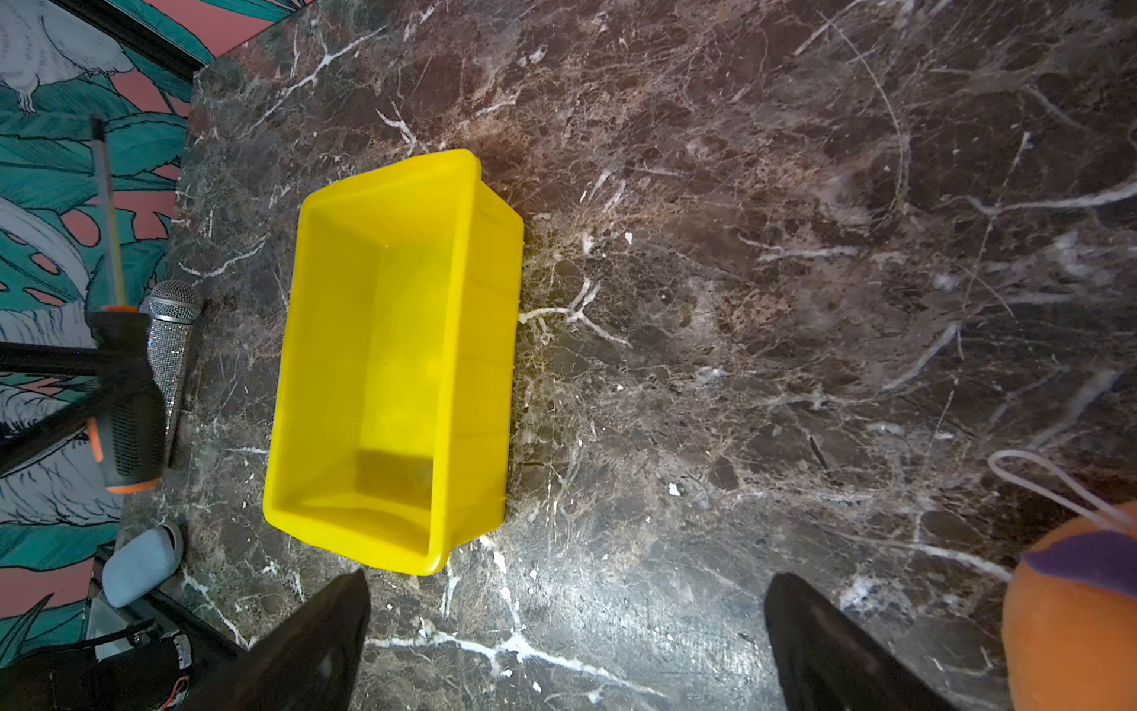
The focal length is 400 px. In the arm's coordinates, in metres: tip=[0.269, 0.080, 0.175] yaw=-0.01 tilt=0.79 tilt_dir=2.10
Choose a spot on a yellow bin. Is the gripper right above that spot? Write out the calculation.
Yellow bin: at (388, 455)
Going straight down, the gripper lands at: (683, 506)
Gap right in the picture ≈ -0.238 m
Gap up in the picture ≈ 0.028 m
Picture right, in the arm's axes = (cos(yaw), sin(yaw)) = (cos(-0.01), sin(-0.01)) = (1.000, -0.010)
Picture up, in the arm's axes = (-sin(yaw), cos(yaw)) = (0.010, 1.000)
Move = gap right × picture right + gap up × picture up = -0.238 × (1.000, -0.010) + 0.028 × (0.010, 1.000) = (-0.238, 0.030) m
Target = tip + move = (0.269, 0.080) + (-0.238, 0.030) = (0.031, 0.110) m
Length of the move = √((-0.238)² + 0.030²) = 0.240 m
Lined up (within 0.02 m)? 0.240 ≥ 0.02, so no
